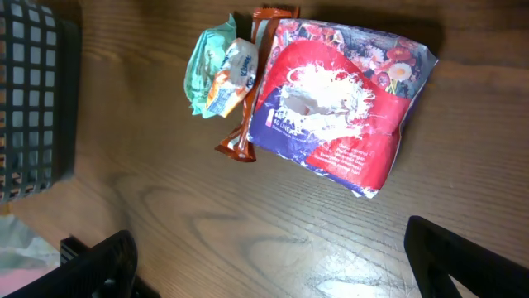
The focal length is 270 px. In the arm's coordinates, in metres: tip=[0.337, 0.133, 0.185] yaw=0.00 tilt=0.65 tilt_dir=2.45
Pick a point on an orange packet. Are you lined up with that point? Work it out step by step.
Orange packet: pixel (235, 147)
Going straight down, the gripper lands at: (351, 186)
Error right in the picture ≈ -0.126 m
Error up in the picture ≈ 0.028 m
Picture right, in the arm's axes = (cos(yaw), sin(yaw)) = (cos(0.00), sin(0.00)) = (1.000, 0.000)
Picture up, in the arm's axes = (-sin(yaw), cos(yaw)) = (0.000, 1.000)
Move = error right × picture right + error up × picture up = -0.126 × (1.000, 0.000) + 0.028 × (0.000, 1.000) = (-0.126, 0.028) m
Goal = tip + move = (0.337, 0.133) + (-0.126, 0.028) = (0.211, 0.161) m
Distance to move = √((-0.126)² + 0.028²) = 0.129 m
Lined up (within 0.02 m)? 0.129 ≥ 0.02, so no
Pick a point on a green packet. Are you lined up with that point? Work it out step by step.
Green packet: pixel (217, 37)
Going straight down, the gripper lands at: (351, 186)
Error right in the picture ≈ -0.136 m
Error up in the picture ≈ 0.143 m
Picture right, in the arm's axes = (cos(yaw), sin(yaw)) = (cos(0.00), sin(0.00)) = (1.000, 0.000)
Picture up, in the arm's axes = (-sin(yaw), cos(yaw)) = (0.000, 1.000)
Move = error right × picture right + error up × picture up = -0.136 × (1.000, 0.000) + 0.143 × (0.000, 1.000) = (-0.136, 0.143) m
Goal = tip + move = (0.337, 0.133) + (-0.136, 0.143) = (0.201, 0.276) m
Distance to move = √((-0.136)² + 0.143²) = 0.197 m
Lined up (within 0.02 m)? 0.197 ≥ 0.02, so no
